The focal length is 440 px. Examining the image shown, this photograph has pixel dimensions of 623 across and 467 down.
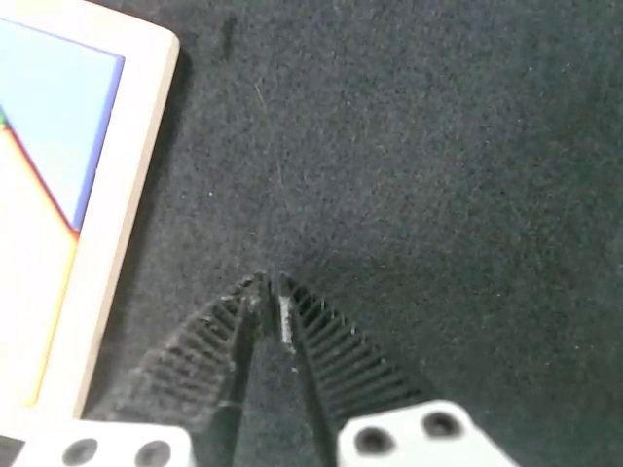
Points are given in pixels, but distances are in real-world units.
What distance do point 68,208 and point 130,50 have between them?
0.160 ft

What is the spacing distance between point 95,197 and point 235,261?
0.145 feet

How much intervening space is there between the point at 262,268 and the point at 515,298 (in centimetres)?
8.2

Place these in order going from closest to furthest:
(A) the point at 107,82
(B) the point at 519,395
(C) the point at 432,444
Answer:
1. (C) the point at 432,444
2. (A) the point at 107,82
3. (B) the point at 519,395

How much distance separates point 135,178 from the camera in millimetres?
130

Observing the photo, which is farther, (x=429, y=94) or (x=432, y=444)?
(x=429, y=94)

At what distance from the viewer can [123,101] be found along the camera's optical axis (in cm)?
12.6

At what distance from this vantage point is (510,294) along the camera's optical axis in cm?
14.3

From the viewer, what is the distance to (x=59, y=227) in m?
0.130

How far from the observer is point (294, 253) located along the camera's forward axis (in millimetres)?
137

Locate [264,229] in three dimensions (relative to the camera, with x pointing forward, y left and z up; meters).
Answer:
(0.136, 0.013, -0.001)

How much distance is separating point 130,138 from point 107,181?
1.4 cm

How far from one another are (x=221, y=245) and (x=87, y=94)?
2.24 inches

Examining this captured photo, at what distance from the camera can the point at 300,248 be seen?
0.449 feet

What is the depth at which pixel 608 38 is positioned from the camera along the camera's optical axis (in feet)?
0.447

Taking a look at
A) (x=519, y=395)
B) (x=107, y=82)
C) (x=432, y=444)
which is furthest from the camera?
(x=519, y=395)

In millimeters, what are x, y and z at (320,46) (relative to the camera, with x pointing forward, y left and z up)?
(131, -4, 54)

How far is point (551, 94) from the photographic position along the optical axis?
0.137 metres

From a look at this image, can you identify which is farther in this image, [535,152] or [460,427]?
[535,152]

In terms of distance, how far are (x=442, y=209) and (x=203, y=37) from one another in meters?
0.088

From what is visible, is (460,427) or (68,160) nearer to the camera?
(460,427)

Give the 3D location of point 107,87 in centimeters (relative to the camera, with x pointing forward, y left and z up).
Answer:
(12.6, 5.6, 4.0)

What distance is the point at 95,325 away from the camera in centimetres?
13.4
